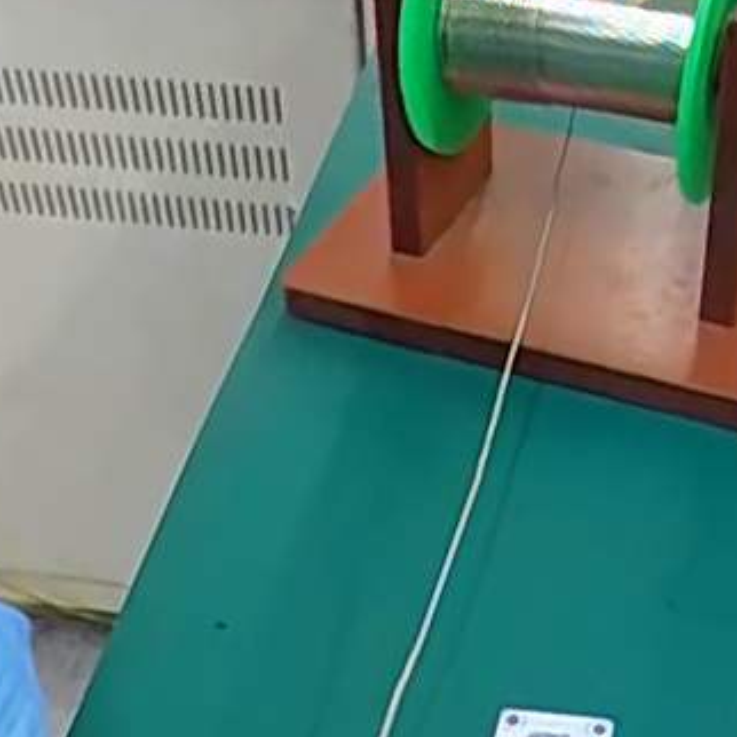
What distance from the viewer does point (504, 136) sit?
43.4 cm

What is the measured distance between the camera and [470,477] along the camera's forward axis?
0.339 m

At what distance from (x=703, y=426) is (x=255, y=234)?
1.925 ft

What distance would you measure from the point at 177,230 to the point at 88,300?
11.7 centimetres

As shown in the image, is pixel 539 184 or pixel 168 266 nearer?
pixel 539 184

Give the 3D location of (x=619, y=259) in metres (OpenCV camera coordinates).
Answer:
(0.068, -0.029, 0.371)

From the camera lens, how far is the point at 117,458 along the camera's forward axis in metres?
1.061

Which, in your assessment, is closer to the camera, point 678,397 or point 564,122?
point 678,397

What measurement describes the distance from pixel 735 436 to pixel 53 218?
2.328ft

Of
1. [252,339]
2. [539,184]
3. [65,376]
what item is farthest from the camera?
[65,376]

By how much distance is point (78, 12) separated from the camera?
0.826 metres

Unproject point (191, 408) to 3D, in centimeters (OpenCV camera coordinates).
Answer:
(-12.8, 2.9, 101.5)

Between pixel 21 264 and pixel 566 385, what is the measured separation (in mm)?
725

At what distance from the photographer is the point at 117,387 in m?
1.031

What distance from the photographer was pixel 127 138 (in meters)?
0.881

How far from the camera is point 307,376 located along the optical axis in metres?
0.369

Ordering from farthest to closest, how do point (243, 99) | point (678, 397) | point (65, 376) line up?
point (65, 376), point (243, 99), point (678, 397)

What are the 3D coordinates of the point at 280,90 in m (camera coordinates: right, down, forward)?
(-0.051, -0.162, 0.824)

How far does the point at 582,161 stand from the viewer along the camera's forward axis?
409 mm

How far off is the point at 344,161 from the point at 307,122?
0.460 m

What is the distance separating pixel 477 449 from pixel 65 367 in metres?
0.740

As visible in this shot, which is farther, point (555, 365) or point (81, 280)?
point (81, 280)

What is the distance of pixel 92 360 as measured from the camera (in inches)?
40.34
